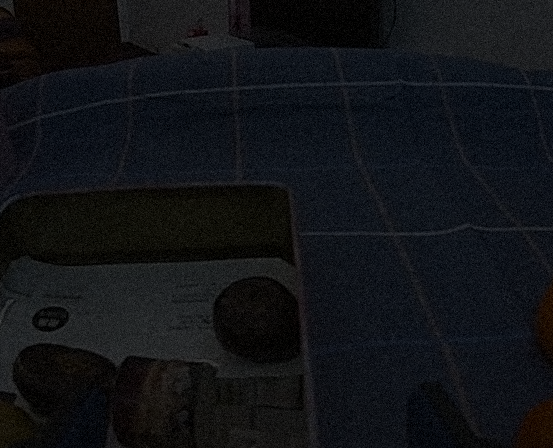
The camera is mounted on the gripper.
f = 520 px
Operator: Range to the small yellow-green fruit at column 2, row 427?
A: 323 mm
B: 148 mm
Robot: B: 148 mm
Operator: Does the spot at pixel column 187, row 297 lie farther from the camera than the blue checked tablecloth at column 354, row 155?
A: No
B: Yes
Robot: A: No
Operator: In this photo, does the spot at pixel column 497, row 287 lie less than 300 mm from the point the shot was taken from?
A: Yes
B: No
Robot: A: Yes
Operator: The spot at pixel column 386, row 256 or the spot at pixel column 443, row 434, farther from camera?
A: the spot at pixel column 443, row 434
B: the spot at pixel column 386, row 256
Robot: B: the spot at pixel column 386, row 256
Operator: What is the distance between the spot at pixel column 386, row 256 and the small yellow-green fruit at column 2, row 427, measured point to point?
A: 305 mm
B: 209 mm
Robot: B: 209 mm
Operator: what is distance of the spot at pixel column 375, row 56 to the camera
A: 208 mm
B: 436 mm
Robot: B: 436 mm
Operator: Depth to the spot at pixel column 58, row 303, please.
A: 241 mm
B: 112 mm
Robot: A: 241 mm
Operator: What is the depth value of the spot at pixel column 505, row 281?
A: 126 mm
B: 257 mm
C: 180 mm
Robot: B: 257 mm
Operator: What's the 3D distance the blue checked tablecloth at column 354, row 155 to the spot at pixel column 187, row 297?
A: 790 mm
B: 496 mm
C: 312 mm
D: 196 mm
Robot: D: 196 mm
